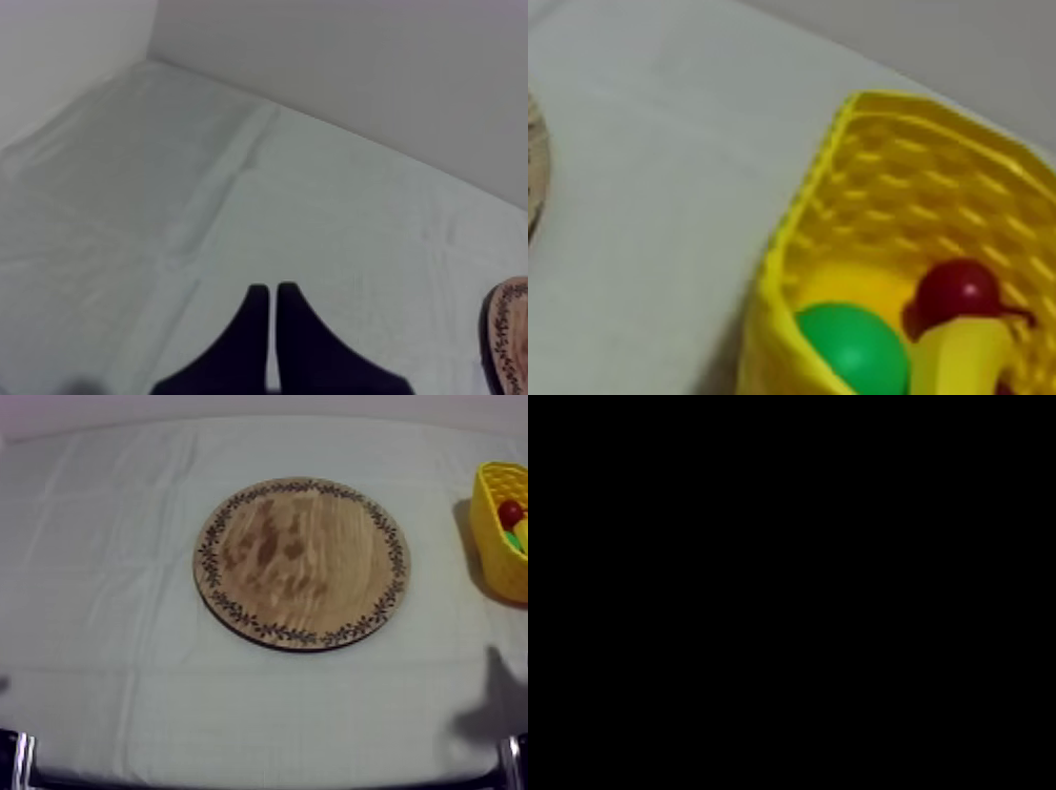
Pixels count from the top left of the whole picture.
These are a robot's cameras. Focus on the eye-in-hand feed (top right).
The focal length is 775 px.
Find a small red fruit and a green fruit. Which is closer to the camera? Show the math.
Small red fruit: at (957, 288), depth ≈ 37.0 cm
Green fruit: at (859, 352), depth ≈ 29.8 cm
Depths: 29.8 < 37.0
Closer: green fruit
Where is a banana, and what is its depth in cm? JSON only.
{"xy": [957, 383], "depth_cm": 29.5}
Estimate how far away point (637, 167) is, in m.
0.414
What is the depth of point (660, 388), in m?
0.324
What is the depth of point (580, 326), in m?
0.331
